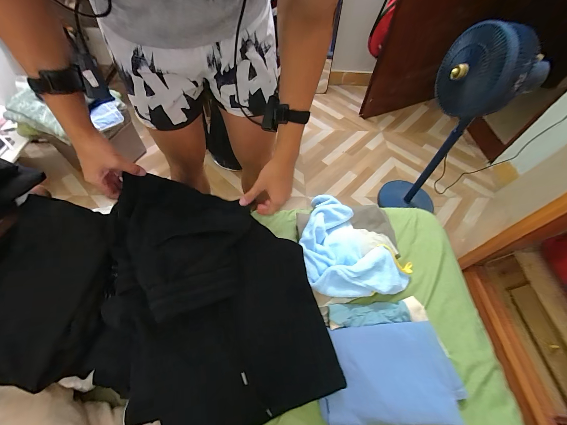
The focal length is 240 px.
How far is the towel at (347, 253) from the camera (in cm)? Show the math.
Endpoints: (307, 274), (409, 274)
Real size ≈ 25.6 cm
Size in the image = 409 - 307 = 102 px
Depth = focal length · real size / size in the image = 240 · 25.6 / 102 = 60.2 cm
